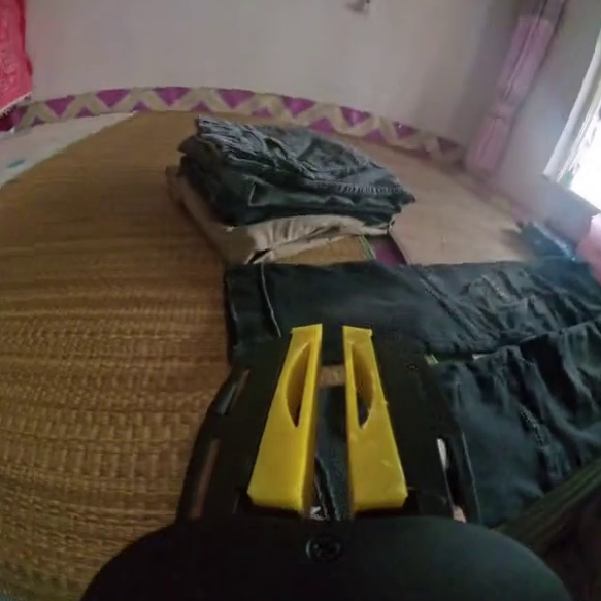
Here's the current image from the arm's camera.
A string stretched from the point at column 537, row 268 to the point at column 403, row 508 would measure 86.6cm.
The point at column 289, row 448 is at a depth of 7.0cm.
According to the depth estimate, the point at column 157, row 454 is 19.6cm from the camera.
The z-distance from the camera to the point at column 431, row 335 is 35.3cm.
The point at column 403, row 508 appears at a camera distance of 5.4cm.
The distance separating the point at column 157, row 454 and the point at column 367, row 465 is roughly 20.1cm.
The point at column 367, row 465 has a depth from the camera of 6.4cm.
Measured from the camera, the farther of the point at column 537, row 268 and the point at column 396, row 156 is the point at column 396, row 156.
